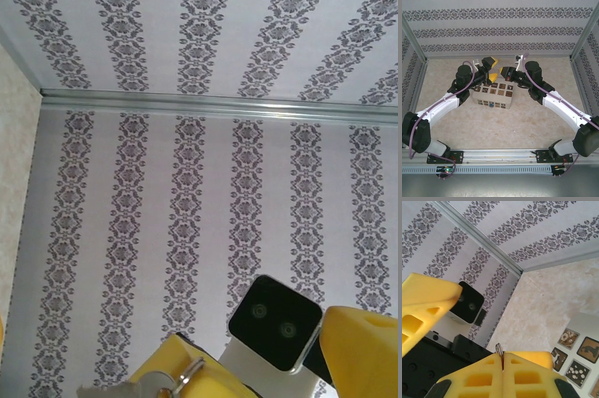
Q: in the gripper's own frame, how should the end effector translate to align with the key at <147, 384>? Left 0.00 m, down 0.03 m
